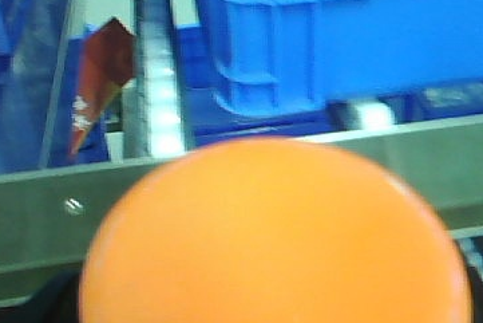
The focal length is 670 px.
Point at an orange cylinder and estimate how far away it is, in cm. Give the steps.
Pixel: (276, 299)
Opposite edges: (80, 306), (470, 306)
Size in pixels = 470 - 80 = 390 px
Real size ~ 4.7 cm
Distance from the camera = focal length * real size / size in pixels = 670 * 4.7 / 390 = 8.1 cm
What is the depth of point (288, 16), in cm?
42.3
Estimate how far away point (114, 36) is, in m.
1.024
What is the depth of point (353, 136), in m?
0.420
